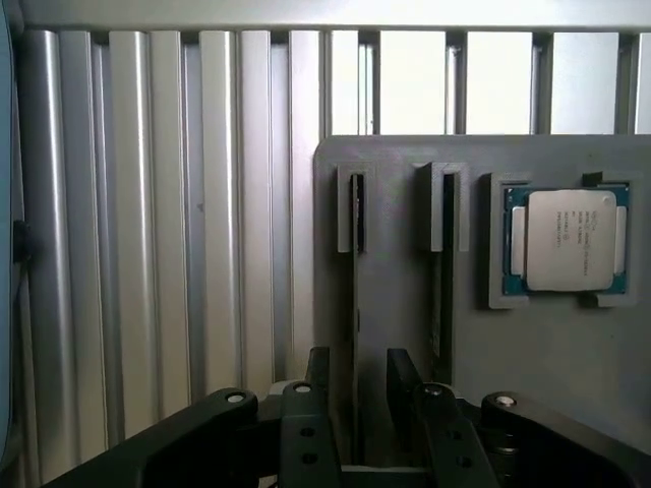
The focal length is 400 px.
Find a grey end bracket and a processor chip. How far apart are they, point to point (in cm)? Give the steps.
Grey end bracket: at (500, 180), depth ~ 16.6 cm
Processor chip: at (571, 223), depth ~ 16.4 cm
Offset across the image ~ 3.4 cm
Depth offset = 16.6 - 16.4 = 0.2 cm
Straight-line distance = sqrt(offset across the image**2 + depth offset**2) = sqrt(3.4**2 + 0.2**2) = 3.4 cm
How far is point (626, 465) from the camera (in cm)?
7.4
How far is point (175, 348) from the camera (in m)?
0.187
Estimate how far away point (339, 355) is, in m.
0.184
